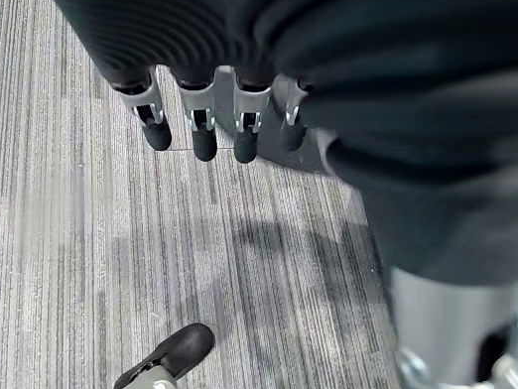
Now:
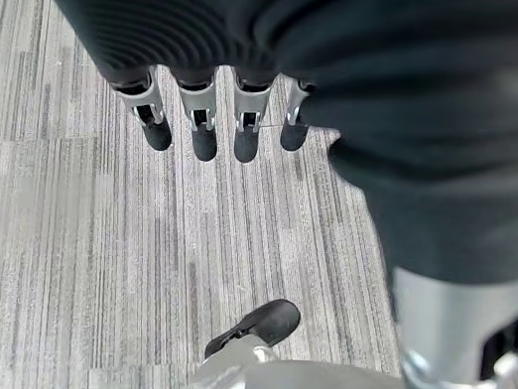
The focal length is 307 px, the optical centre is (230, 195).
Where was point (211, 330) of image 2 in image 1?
[121, 364]
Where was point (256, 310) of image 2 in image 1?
[170, 337]
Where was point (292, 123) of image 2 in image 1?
on the gripper
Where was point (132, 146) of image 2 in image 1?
[34, 166]
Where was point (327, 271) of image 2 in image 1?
[240, 291]
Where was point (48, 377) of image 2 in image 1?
out of view
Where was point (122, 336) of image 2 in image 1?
[16, 382]
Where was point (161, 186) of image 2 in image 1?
[67, 210]
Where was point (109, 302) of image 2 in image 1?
[0, 343]
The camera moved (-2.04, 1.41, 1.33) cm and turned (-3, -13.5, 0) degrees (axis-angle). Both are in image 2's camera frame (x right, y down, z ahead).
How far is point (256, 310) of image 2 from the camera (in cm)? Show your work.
Same point in image 1: (170, 337)
Lens distortion: small
With the camera's turn undone = (170, 337) rotated by (3, 13.5, 0) degrees = (244, 316)
Parallax in x = 244 - 256 = -12 px
Pixels from centre = 244 - 230 = 14 px
Depth = (focal length * move right - pixels from centre * move ahead) / parallax = (307 * (-2.04) - 14 * 1.33) / (-12) = (-626.28 - 18.62) / (-12) = -644.9 / (-12) = 53.7 cm
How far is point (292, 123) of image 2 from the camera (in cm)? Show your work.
Same point in image 1: it moves with the camera, so can't triangulate
Estimated depth ~ 15.4 cm
